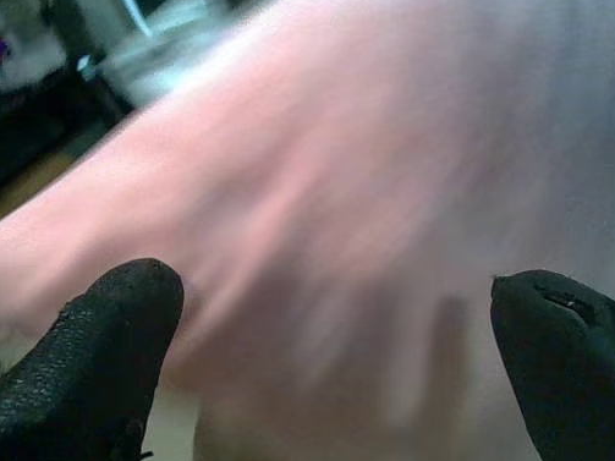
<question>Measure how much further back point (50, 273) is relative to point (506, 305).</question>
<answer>3 centimeters</answer>
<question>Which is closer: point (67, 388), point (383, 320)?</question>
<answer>point (67, 388)</answer>
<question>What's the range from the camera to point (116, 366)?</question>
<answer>7 centimeters</answer>
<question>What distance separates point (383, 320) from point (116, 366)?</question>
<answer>9 centimeters</answer>
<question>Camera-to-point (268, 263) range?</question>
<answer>13 centimeters</answer>
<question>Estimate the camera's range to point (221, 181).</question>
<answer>13 centimeters</answer>
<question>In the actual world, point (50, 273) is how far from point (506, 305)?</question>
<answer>10 centimeters</answer>
